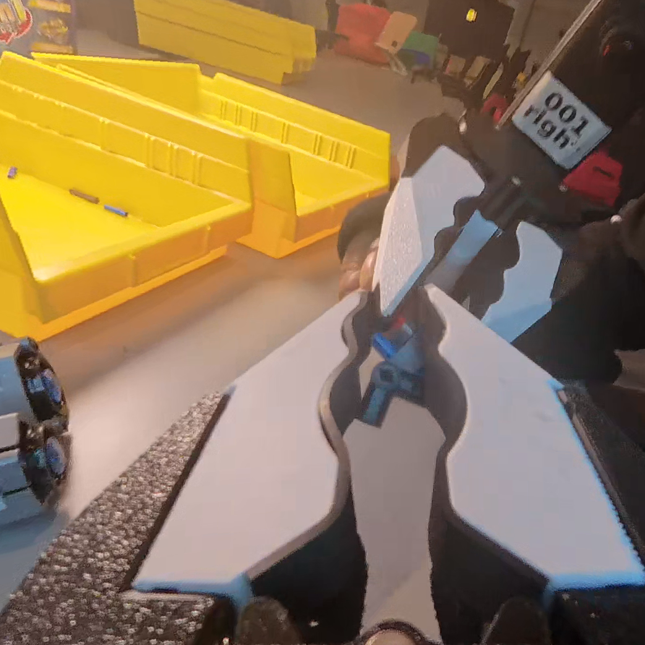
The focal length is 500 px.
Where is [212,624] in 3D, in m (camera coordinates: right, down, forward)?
(-0.012, 0.036, 0.061)

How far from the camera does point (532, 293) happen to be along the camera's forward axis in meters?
0.166

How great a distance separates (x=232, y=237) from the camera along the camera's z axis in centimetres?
43.3

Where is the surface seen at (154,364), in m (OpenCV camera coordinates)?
(-0.098, 0.027, 0.328)

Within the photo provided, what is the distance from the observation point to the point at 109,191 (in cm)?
50.3

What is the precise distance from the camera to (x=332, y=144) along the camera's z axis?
0.618 metres

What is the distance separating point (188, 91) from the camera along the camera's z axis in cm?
67.5

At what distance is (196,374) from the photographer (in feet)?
1.070

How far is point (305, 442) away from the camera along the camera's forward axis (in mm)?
85

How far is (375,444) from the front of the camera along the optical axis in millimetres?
294

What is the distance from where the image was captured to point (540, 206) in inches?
8.12
